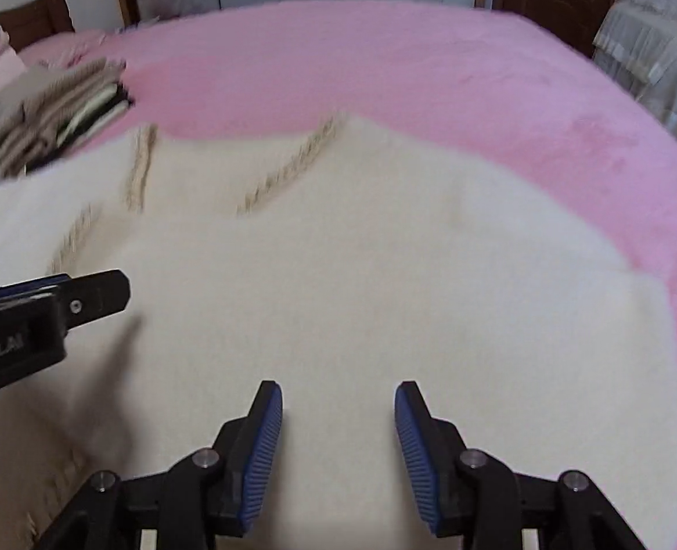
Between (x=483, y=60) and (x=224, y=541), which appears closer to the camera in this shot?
(x=224, y=541)

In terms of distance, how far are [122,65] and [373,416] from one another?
0.619m

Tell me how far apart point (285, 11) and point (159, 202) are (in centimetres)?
92.7

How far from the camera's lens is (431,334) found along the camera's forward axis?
0.152m

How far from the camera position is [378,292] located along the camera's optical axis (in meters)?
0.168

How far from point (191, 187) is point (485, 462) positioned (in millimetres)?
243

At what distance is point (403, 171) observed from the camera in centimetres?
22.4

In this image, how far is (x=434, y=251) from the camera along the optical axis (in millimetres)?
182

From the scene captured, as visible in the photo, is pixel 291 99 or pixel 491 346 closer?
pixel 491 346

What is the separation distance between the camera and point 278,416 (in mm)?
114

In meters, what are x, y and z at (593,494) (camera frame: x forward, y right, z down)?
(0.054, 0.059, 0.049)

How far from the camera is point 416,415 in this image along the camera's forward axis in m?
0.095

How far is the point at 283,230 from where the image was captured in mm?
199

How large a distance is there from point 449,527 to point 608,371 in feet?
0.415

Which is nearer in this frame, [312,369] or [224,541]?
[224,541]

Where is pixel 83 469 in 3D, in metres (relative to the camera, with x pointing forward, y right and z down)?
(0.113, -0.117, 0.086)

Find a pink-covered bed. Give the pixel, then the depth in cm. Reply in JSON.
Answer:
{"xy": [453, 71], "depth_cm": 40.7}

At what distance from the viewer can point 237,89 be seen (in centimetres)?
38.4
